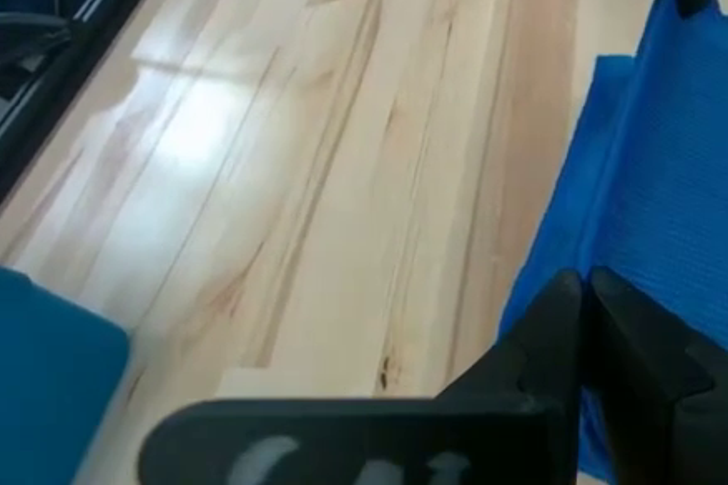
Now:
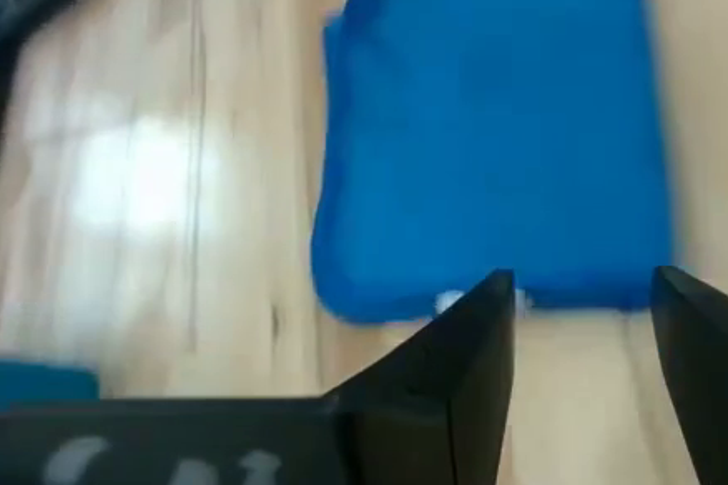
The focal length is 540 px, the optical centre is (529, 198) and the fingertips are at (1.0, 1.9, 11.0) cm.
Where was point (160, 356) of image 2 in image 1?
[219, 349]
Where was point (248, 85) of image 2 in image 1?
[419, 86]
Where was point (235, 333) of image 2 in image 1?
[329, 350]
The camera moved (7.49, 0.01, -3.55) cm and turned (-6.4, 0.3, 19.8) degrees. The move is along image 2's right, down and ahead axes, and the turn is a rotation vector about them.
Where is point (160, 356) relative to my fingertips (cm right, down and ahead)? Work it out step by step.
Same point in image 1: (219, 349)
Lens distortion: small
With the camera's turn undone = (219, 349) rotated by (6.4, -0.3, -19.8) degrees = (283, 380)
Parallax in x = 283 - 160 = 123 px
Pixels from centre = 283 - 529 = -246 px
Depth = (focal length * move right - pixels from centre * move ahead) / parallax = (540 * 7.49 - (-246) * (-3.55)) / 123 = (4044.6 - 873.3) / 123 = 3171.3 / 123 = 25.8 cm
Right of the camera ~ -17.9 cm
Down from the camera ~ 7.6 cm
From the fingertips = (right, down, depth) - fingertips = (-17.9, 7.6, 25.8) - (1.0, 1.9, 11.0) = (-18.9, 5.7, 14.8) cm
Between the fingers? no
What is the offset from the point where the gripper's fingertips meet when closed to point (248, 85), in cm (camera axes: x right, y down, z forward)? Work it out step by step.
Same point in image 1: (419, 86)
Lens distortion: small
With the camera's turn undone = (419, 86) rotated by (6.4, -0.3, -19.8) degrees = (370, 69)
Parallax in x = 370 - 248 = 122 px
Pixels from centre = 370 - 529 = -159 px
Depth = (focal length * move right - pixels from centre * move ahead) / parallax = (540 * 7.49 - (-159) * (-3.55)) / 122 = (4044.6 - 564.45) / 122 = 3480.15 / 122 = 28.5 cm
Right of the camera ~ -15.0 cm
Down from the camera ~ -6.0 cm
From the fingertips = (right, down, depth) - fingertips = (-15.0, -6.0, 28.5) - (1.0, 1.9, 11.0) = (-16.0, -7.9, 17.5) cm
Between the fingers? no
